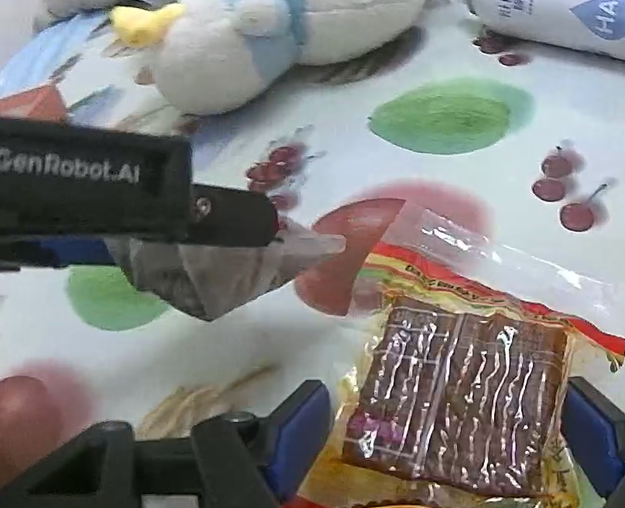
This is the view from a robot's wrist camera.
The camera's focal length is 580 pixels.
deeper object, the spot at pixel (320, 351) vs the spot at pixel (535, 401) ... spot at pixel (320, 351)
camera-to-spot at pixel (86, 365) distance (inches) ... 11
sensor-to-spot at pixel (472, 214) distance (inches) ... 12
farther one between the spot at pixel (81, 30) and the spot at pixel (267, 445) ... spot at pixel (81, 30)
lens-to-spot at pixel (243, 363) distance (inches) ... 10
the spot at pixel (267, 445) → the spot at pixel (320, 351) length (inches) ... 6
